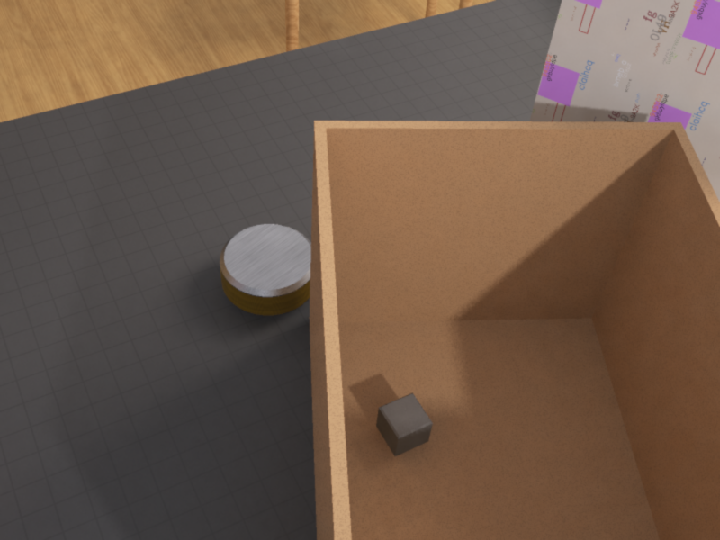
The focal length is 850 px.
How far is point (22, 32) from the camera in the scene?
7.378 feet

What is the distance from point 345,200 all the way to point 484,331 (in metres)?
0.197

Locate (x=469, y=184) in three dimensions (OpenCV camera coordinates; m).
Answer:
(0.080, -0.063, 0.625)

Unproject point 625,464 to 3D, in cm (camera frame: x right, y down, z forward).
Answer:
(20.8, 15.3, 66.6)

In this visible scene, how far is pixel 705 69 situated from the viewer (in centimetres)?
58.9

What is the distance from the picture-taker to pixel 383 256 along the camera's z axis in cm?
67.8

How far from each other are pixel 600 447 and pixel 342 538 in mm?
350

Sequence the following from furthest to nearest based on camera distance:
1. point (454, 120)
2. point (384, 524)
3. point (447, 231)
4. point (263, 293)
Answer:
point (454, 120)
point (263, 293)
point (447, 231)
point (384, 524)

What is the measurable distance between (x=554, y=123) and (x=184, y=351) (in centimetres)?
35.3

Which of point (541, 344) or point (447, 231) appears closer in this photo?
point (447, 231)

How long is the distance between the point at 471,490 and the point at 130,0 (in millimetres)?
2095

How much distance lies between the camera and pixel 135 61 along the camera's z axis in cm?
219.7

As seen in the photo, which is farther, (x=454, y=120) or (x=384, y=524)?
(x=454, y=120)

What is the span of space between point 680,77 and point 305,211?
37.1cm

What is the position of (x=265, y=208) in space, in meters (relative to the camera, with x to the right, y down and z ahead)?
(-0.093, -0.060, 0.830)

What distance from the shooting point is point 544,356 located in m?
0.729

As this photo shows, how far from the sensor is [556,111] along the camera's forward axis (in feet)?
2.207

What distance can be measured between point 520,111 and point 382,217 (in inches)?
14.82

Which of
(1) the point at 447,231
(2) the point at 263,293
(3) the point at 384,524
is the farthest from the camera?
(2) the point at 263,293

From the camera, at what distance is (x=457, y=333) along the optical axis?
740mm

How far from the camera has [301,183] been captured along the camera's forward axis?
2.810 ft

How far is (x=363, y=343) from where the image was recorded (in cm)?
72.7
